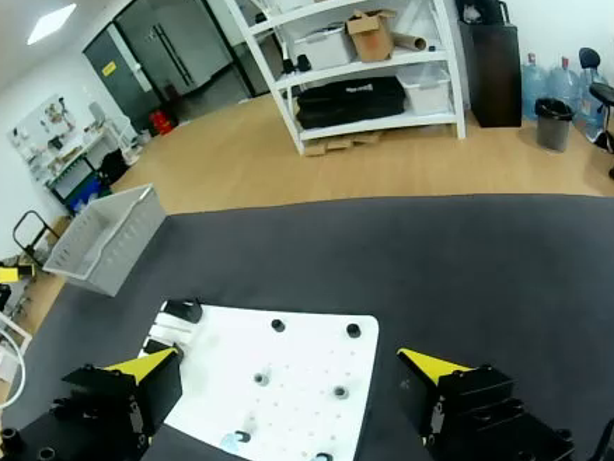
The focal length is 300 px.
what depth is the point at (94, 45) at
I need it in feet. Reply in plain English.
Maybe 10.5 ft.
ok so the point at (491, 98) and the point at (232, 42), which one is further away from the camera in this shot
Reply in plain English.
It would be the point at (232, 42).
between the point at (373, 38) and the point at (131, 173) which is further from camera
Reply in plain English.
My answer is the point at (131, 173).
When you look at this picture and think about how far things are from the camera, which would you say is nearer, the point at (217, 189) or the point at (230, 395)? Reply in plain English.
The point at (230, 395), it seems.
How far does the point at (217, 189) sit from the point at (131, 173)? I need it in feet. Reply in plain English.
About 7.7 ft.
